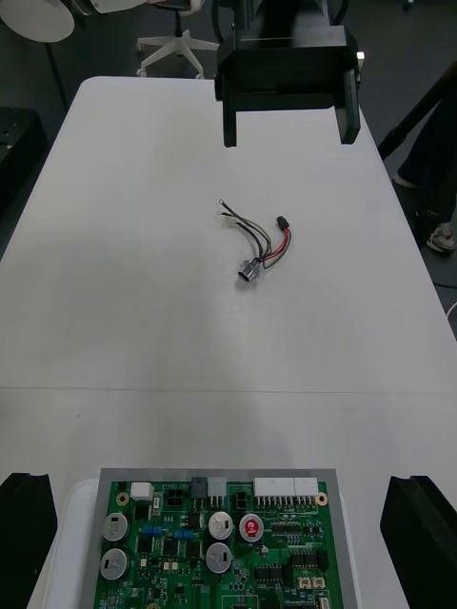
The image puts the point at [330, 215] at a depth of 70.4 centimeters.
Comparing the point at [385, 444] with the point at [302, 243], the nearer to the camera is the point at [385, 444].
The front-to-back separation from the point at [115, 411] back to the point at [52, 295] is 10.1 centimeters.
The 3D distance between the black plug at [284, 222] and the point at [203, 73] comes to 246.6 centimeters.
